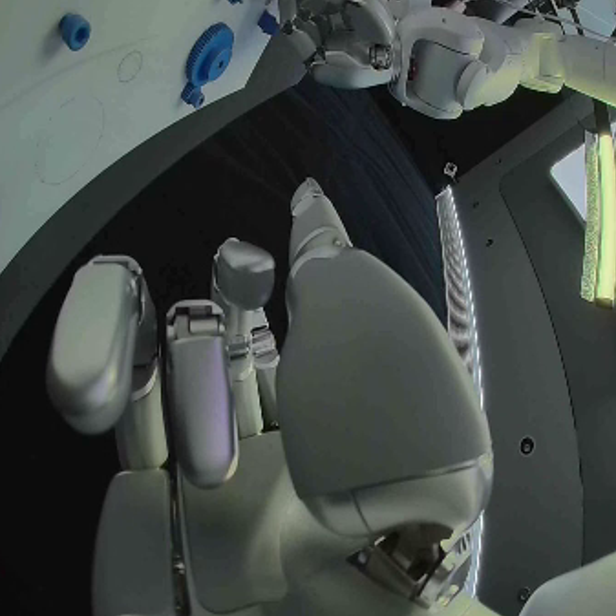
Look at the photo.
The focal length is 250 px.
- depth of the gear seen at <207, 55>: 0.179 m
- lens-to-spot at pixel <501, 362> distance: 1.352 m
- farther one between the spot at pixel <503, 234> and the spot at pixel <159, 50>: the spot at pixel <503, 234>
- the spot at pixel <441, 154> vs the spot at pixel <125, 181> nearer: the spot at pixel <125, 181>
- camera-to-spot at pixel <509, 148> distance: 2.024 m
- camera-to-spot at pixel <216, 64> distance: 0.193 m
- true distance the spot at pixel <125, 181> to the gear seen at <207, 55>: 0.163 m
